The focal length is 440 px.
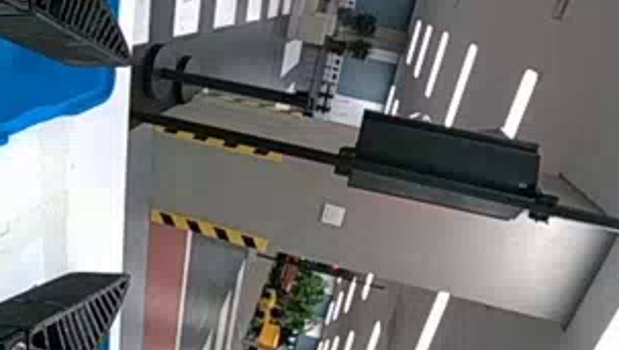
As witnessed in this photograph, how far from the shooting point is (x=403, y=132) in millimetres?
1804

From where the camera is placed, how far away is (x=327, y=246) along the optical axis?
279.3 centimetres

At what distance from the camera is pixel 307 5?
7.254 meters

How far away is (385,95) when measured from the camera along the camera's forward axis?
12.704 metres

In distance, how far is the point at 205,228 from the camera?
9.355ft

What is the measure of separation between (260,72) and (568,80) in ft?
10.583

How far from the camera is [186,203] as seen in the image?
280.1cm

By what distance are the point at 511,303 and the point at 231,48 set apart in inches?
115.73

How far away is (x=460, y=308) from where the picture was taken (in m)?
4.555

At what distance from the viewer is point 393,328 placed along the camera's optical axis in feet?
23.010

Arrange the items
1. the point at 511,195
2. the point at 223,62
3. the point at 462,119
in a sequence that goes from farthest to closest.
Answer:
the point at 462,119
the point at 223,62
the point at 511,195

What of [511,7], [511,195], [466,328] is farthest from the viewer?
[511,7]

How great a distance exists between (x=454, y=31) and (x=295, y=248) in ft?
21.921

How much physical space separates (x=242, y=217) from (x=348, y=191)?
0.694 meters

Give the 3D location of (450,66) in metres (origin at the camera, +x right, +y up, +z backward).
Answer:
(2.302, 1.786, -7.392)

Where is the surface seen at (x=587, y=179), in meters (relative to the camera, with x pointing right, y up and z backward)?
(1.788, -0.026, -2.952)

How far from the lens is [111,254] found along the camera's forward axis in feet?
2.409

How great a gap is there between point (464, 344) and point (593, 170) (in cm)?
210.9

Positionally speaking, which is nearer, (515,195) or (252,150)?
(515,195)

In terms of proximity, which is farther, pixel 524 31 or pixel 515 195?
pixel 524 31

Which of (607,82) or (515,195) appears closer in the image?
(515,195)

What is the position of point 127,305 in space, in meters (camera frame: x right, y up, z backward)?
(-1.221, -0.878, -2.893)
